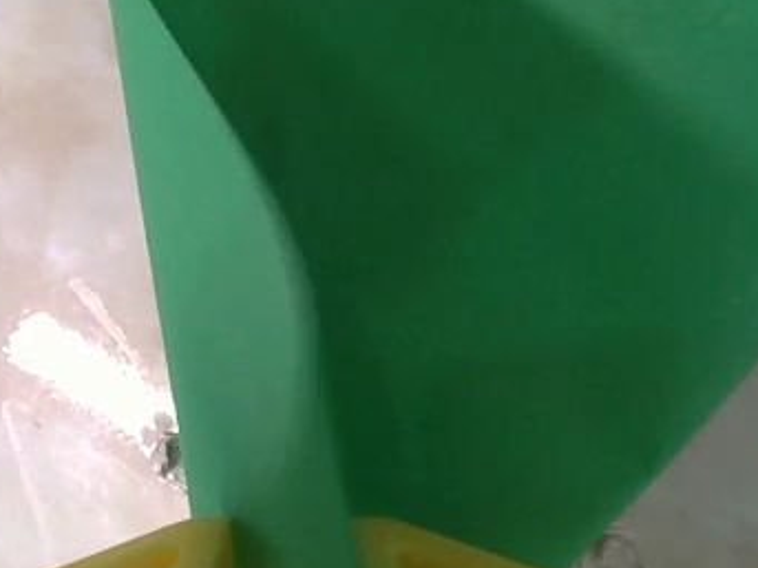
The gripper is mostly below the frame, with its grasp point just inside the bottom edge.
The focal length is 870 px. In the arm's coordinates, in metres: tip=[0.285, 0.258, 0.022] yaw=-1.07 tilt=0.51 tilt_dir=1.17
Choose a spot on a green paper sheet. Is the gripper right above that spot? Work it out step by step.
Green paper sheet: pixel (573, 89)
Spot straight below the gripper: (292, 558)
Error right in the picture ≈ 0.027 m
Error up in the picture ≈ 0.050 m
Picture right, in the arm's axes = (cos(yaw), sin(yaw)) = (cos(-1.07), sin(-1.07)) = (0.480, -0.877)
Picture up, in the arm's axes = (-sin(yaw), cos(yaw)) = (0.877, 0.480)
Move = error right * picture right + error up * picture up = 0.027 * (0.480, -0.877) + 0.050 * (0.877, 0.480) = (0.057, 0.000) m
Goal = tip + move = (0.285, 0.258) + (0.057, 0.000) = (0.342, 0.258) m
Length of the move = sqrt(0.057^2 + 0.000^2) = 0.057 m
Lined up (within 0.02 m)? 0.057 >= 0.02, so no
